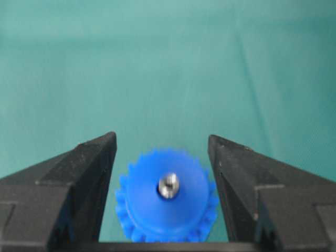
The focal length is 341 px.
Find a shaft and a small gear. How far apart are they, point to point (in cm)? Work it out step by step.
Shaft: pixel (169, 185), depth ≈ 19.6 cm
Small gear: pixel (166, 200), depth ≈ 19.5 cm
Gap across the image ≈ 0.9 cm
Depth gap = 19.6 - 19.5 = 0.1 cm
Distance = √(gap across the image² + depth gap²) = √(0.9² + 0.1²) = 0.9 cm
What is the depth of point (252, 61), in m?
0.298
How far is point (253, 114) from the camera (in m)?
0.273
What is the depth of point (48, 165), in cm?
10.7
